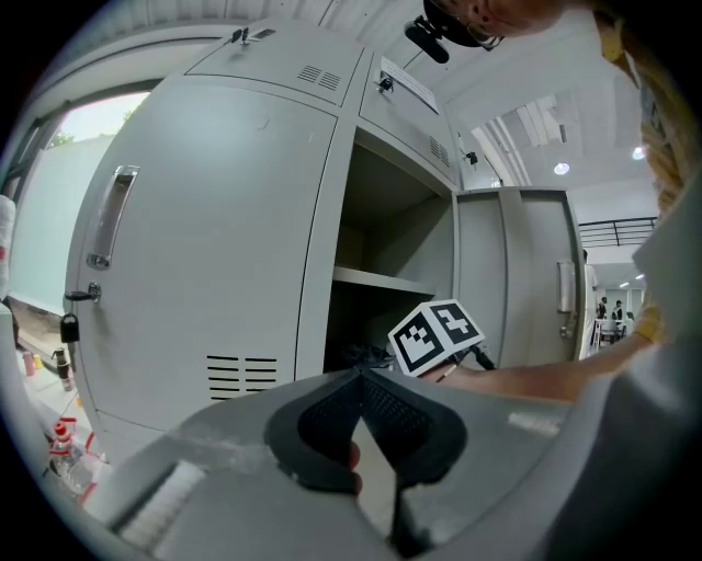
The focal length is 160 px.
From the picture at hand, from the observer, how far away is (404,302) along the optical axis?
1.390 ft

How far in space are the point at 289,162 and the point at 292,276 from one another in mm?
125

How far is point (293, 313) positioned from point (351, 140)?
0.774 ft

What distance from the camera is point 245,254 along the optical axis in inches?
5.22

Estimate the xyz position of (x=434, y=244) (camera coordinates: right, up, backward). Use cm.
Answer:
(18.9, 8.7, -35.8)

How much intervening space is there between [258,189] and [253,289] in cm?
9.8

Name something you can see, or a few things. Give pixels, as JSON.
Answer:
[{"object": "umbrella", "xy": [357, 354]}, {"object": "padlock", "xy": [68, 323]}, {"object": "handle", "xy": [111, 214]}]

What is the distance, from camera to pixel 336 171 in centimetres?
17.7

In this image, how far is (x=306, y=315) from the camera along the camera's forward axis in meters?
0.160

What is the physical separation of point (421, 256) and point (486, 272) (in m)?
0.157

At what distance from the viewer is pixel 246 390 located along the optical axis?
0.127m

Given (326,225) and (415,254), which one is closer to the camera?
(326,225)

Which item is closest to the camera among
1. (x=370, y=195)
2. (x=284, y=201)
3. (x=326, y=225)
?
(x=284, y=201)

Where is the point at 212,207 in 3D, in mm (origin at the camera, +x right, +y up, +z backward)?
(-129, 68, -116)

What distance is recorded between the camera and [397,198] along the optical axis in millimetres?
387

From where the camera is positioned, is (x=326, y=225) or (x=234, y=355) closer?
(x=234, y=355)

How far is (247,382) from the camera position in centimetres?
12.8

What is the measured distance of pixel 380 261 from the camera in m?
0.540
